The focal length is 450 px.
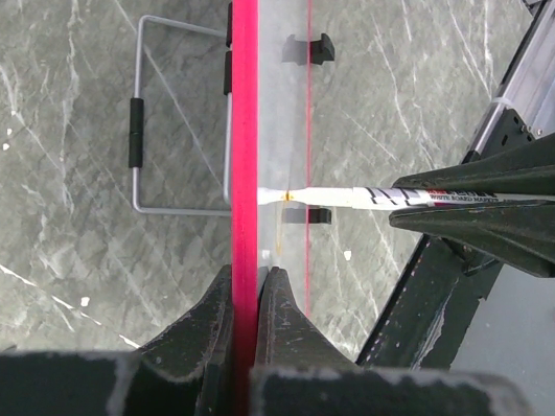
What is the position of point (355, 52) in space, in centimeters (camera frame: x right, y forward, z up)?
(7.8, 45.8, 15.5)

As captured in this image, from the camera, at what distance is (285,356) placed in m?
0.076

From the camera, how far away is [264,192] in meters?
0.122

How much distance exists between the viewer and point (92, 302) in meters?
0.332

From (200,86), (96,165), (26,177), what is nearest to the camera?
(26,177)

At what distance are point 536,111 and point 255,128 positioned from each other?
0.619 meters

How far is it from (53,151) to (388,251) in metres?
0.328

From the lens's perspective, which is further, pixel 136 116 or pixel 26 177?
pixel 136 116

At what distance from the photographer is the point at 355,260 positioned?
1.492ft

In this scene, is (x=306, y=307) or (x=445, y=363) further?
(x=445, y=363)

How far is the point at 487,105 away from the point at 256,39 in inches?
20.69

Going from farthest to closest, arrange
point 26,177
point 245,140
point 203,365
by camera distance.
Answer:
point 26,177, point 245,140, point 203,365

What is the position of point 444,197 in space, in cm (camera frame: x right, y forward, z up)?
(7.2, 19.6, 0.5)

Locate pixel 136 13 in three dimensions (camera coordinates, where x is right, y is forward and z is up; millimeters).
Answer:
(-109, 351, 151)

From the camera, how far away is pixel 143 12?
0.354m

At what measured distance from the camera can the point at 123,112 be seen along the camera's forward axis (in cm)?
34.6

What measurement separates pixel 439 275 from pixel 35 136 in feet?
1.385

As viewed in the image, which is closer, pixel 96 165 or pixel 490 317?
pixel 96 165

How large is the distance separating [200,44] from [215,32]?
0.017 metres

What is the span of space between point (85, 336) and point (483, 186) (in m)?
0.288

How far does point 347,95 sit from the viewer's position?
1.483 feet

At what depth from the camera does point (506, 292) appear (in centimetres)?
56.6

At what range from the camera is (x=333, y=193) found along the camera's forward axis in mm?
205
